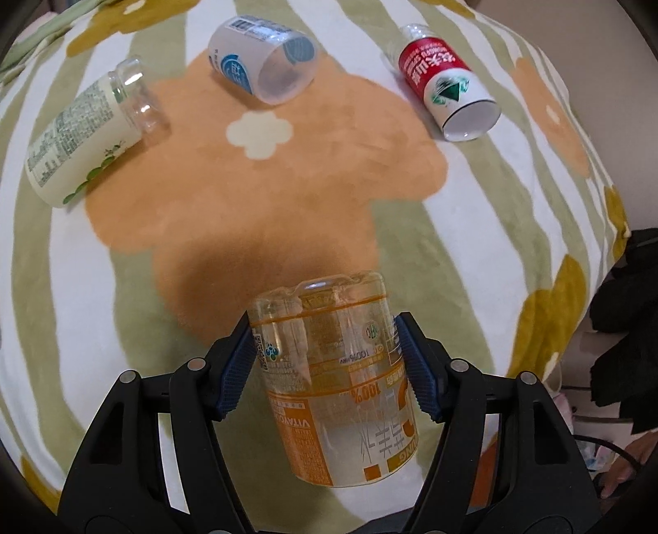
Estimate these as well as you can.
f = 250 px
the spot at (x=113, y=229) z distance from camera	5 in.
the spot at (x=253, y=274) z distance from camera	5 in.
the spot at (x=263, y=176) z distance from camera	6 in.
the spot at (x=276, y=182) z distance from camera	6 in.
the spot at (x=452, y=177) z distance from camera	7 in.
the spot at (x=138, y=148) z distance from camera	5 in.
